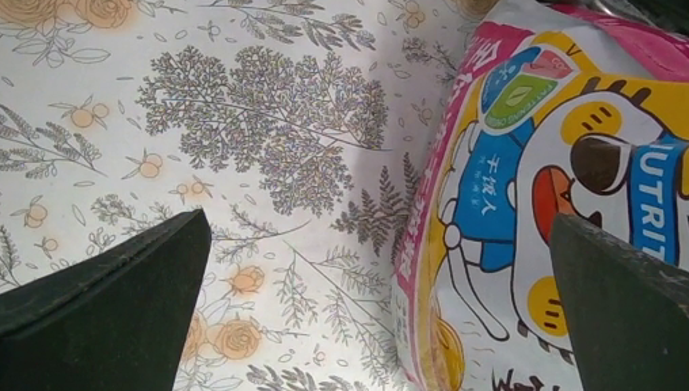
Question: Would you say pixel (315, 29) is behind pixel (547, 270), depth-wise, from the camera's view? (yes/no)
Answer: Yes

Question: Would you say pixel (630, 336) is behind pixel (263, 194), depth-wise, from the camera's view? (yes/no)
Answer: No

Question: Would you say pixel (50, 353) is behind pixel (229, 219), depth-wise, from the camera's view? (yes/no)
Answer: No

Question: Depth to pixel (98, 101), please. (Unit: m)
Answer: Approx. 0.348 m

